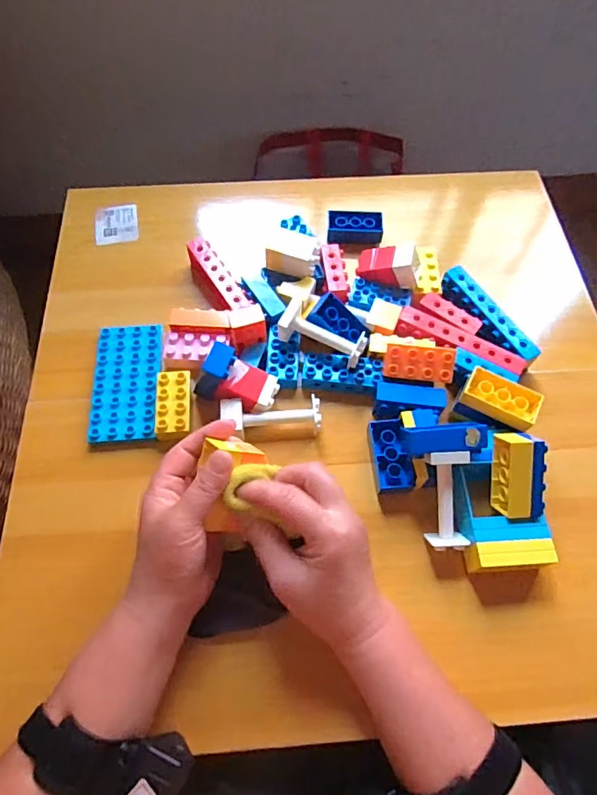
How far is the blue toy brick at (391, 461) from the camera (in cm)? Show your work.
Edge pixels: (386, 420), (397, 492)
Real span: about 6.7 cm
Span in pixels = sqrt((397 - 386)^2 + (492 - 420)^2) = 73 px
Focal length: about 500 px
Distance = focal length * real span / span in pixels = 500 * 6.7 / 73 = 45.9 cm
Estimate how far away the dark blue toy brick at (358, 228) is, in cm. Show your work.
Edge pixels: (327, 227), (383, 230)
Real span: about 6.5 cm
Span in pixels = sqrt((383 - 327)^2 + (230 - 227)^2) = 56 px
Distance = focal length * real span / span in pixels = 500 * 6.5 / 56 = 58.0 cm
